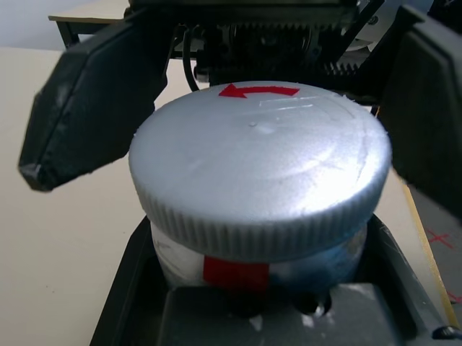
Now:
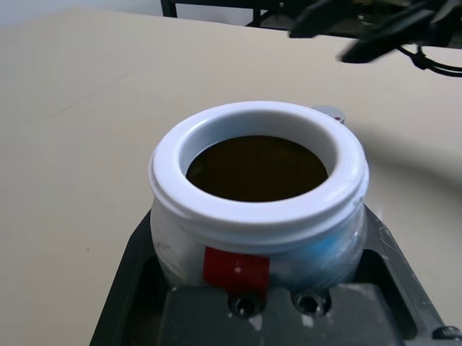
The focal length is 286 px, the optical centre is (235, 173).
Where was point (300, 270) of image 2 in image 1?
on the gripper
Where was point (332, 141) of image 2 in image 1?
moved
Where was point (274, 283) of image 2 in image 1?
on the gripper
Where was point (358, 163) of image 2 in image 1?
moved
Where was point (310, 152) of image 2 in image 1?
moved
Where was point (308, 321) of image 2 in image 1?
on the gripper
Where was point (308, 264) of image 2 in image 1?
on the gripper
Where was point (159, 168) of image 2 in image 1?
moved
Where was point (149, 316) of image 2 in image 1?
on the gripper
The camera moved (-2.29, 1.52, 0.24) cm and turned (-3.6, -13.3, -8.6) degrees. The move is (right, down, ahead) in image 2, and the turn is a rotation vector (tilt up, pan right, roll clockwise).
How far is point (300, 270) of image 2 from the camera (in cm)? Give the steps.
Same point in image 1: it moves with the camera, so can't triangulate
Depth by eye ≈ 6.6 cm
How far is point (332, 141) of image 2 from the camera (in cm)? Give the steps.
Same point in image 1: it moved, so can't triangulate
Depth by eye ≈ 8.1 cm
